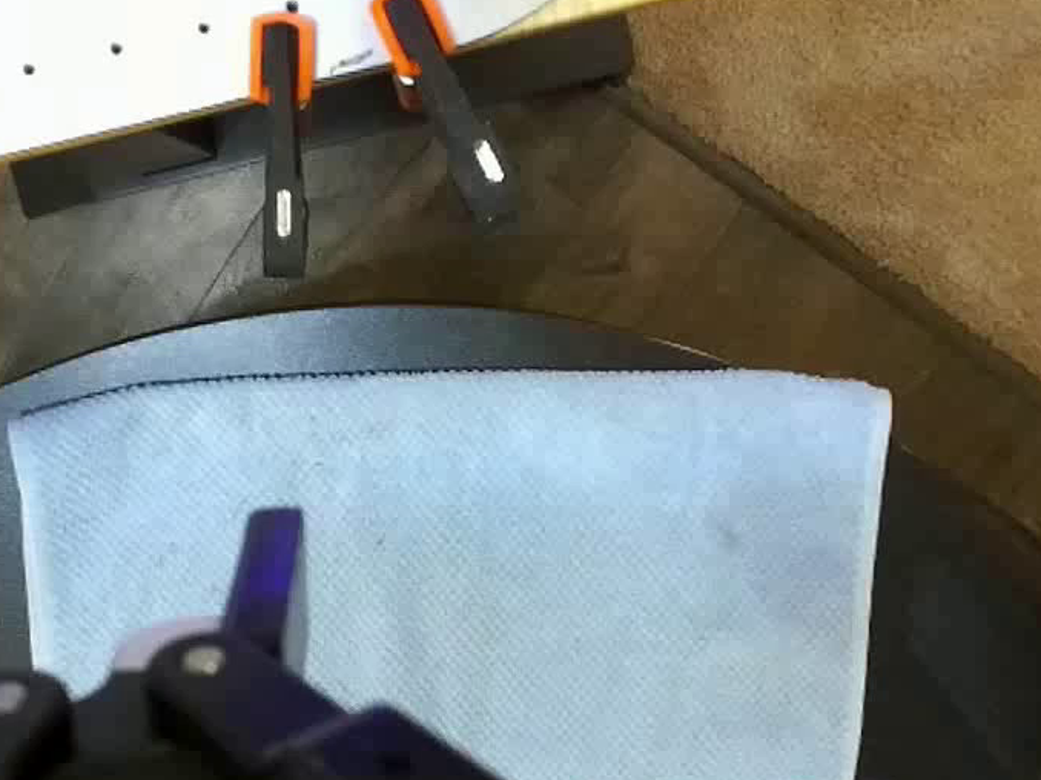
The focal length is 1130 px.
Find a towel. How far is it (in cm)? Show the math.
Position in the image: (591, 530)
Endpoints: (27, 590), (867, 586)
Apparent size = sqrt((867 - 27)^2 + (590 - 586)^2) = 840 px
Real size ≈ 43.8 cm
Distance = focal length * real size / apparent size = 1130 * 43.8 / 840 = 58.9 cm
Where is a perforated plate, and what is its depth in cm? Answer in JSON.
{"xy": [114, 3], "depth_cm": 54.1}
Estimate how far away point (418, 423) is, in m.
0.576
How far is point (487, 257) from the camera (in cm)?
145.7
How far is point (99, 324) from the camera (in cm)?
150.7
